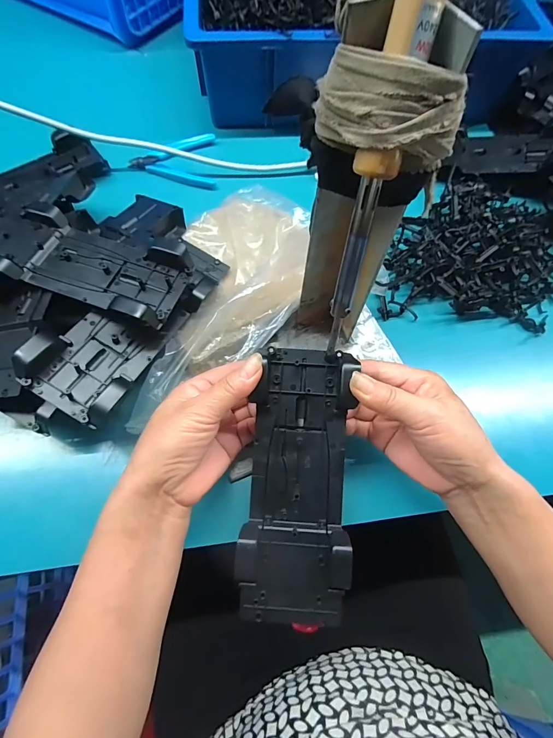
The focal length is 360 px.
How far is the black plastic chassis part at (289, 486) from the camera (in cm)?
26.0
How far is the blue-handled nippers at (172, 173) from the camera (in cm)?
46.9
